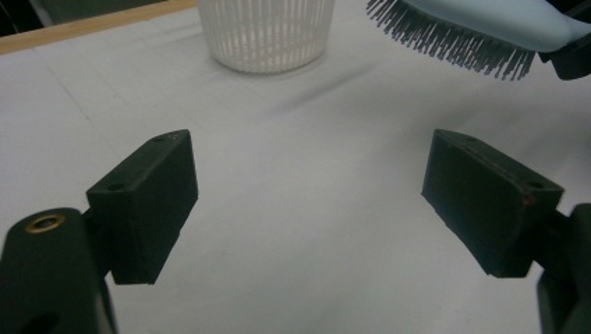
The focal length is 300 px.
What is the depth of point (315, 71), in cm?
29.9
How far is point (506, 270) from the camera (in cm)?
7.5
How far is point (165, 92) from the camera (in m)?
0.264
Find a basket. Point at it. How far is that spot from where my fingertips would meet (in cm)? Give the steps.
Where the fingertips would meet: pixel (309, 154), depth ≈ 10.8 cm
Basket: pixel (262, 32), depth ≈ 25.5 cm
Ahead = object depth - fingertip depth = 25.5 - 10.8 = 14.7 cm
Right of the fingertips ≈ -3.3 cm
Down from the fingertips ≈ -10.9 cm
Straight-line distance = sqrt(ahead^2 + right^2 + down^2) = sqrt(14.7^2 + (-3.3)^2 + (-10.9)^2) = 18.6 cm
